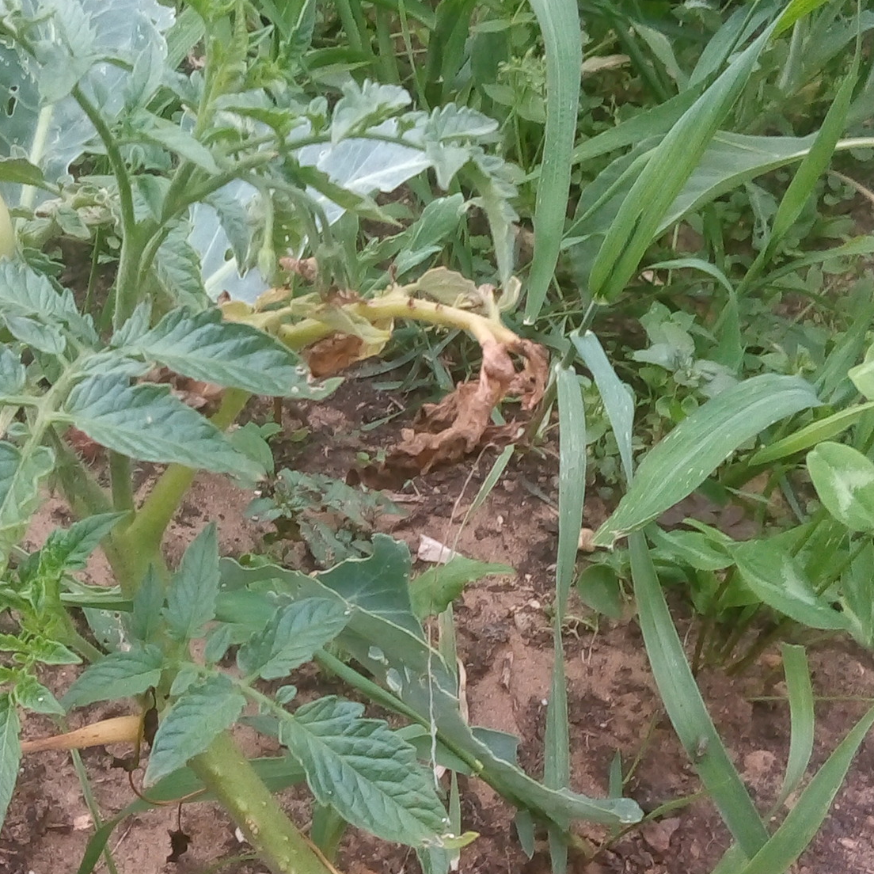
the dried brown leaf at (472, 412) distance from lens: 23.7 inches
